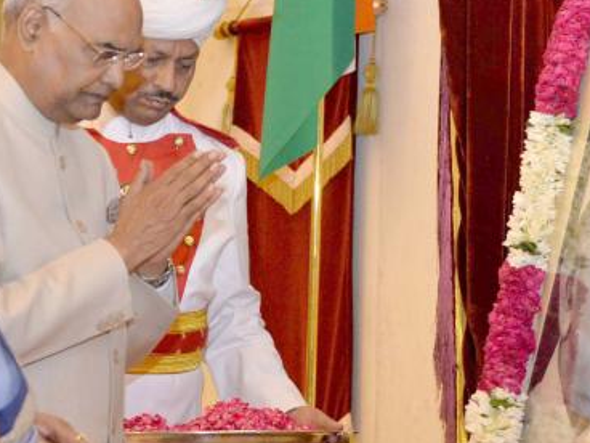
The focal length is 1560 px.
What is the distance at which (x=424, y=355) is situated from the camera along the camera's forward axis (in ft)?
17.3

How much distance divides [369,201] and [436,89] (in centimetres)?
53

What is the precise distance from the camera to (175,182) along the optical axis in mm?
2927

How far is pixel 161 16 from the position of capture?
3869 millimetres

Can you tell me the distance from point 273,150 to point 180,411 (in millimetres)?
1345

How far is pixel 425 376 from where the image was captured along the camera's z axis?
5.27 m

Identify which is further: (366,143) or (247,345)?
(366,143)

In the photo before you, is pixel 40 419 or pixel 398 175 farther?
pixel 398 175

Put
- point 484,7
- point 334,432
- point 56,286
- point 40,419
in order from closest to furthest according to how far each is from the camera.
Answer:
point 40,419 → point 56,286 → point 334,432 → point 484,7

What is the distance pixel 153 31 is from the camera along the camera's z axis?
386 cm

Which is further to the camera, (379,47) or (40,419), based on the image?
(379,47)

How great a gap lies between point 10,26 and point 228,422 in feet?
3.72

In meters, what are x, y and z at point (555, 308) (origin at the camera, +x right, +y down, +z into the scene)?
(0.65, 0.22, 3.89)

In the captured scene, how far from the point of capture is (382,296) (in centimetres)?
551

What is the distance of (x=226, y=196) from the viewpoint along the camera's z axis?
4.19 meters

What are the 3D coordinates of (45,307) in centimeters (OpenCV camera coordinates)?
(-44, 15, 276)

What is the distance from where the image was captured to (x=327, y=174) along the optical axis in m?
5.53

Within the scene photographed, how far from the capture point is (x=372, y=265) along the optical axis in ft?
18.2

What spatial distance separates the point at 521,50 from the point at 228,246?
125cm

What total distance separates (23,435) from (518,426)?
1918 mm

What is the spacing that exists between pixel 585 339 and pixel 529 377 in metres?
0.28

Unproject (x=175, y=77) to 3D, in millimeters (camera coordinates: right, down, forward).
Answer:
(-301, -361, 3919)

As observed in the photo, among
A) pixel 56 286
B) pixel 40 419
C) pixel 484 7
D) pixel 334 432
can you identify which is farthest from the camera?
pixel 484 7
